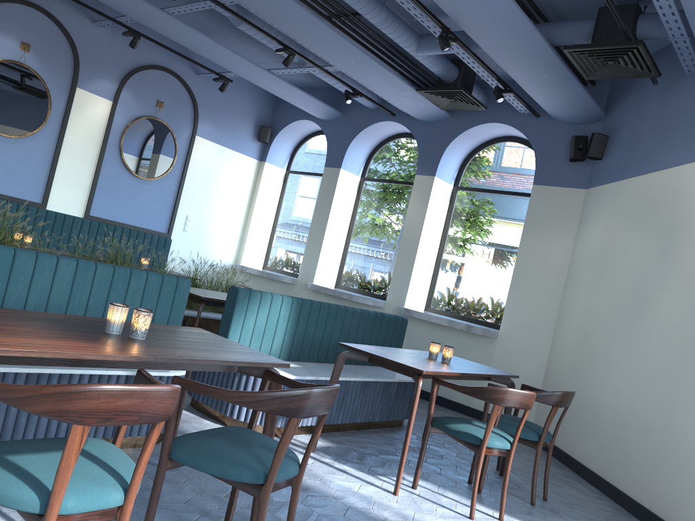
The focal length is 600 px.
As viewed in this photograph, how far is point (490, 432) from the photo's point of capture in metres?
3.51

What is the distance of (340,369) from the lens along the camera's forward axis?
4055 mm

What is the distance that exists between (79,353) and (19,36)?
20.4ft

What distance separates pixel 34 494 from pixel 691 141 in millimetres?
4993

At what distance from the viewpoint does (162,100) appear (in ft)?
26.9

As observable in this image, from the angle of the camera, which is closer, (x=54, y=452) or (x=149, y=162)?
(x=54, y=452)

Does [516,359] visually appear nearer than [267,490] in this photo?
No

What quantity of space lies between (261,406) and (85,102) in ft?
21.6

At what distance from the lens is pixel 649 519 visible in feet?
13.6

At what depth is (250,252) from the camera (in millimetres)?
9672

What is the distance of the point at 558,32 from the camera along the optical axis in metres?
5.13

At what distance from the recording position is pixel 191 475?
315 cm

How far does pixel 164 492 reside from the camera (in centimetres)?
286

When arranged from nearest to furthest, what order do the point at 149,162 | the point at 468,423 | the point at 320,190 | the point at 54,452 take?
1. the point at 54,452
2. the point at 468,423
3. the point at 149,162
4. the point at 320,190

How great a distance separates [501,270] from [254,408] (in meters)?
5.70

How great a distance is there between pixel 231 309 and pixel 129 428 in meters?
1.19

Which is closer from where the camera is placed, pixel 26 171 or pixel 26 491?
pixel 26 491

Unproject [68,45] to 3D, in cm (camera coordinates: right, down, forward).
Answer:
(-332, -256, 716)

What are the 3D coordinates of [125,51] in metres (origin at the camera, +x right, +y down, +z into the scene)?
(-2.84, -2.67, 7.69)

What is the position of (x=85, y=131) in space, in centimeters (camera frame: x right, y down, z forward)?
(-326, -161, 748)

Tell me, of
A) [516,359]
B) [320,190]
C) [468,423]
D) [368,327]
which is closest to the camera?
[468,423]

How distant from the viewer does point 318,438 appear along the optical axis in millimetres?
4045

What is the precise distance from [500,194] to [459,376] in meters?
3.75
